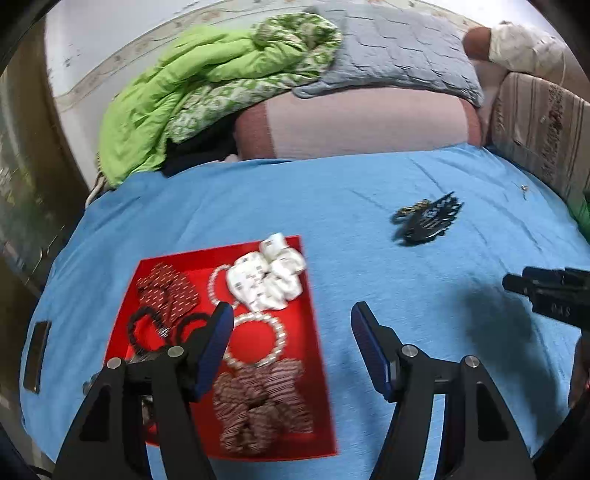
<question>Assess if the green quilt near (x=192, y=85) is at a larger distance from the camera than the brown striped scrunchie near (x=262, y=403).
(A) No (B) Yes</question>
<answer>(B)</answer>
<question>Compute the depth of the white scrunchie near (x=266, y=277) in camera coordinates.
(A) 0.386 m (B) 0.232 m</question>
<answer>(B)</answer>
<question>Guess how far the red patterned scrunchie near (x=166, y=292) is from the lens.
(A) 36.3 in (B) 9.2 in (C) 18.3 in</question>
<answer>(B)</answer>
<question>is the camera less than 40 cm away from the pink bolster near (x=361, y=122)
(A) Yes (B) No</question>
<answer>(B)</answer>
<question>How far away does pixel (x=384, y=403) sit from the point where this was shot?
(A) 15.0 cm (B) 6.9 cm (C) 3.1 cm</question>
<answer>(A)</answer>
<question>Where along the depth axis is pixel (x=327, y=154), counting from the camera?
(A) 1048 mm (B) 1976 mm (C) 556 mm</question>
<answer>(C)</answer>
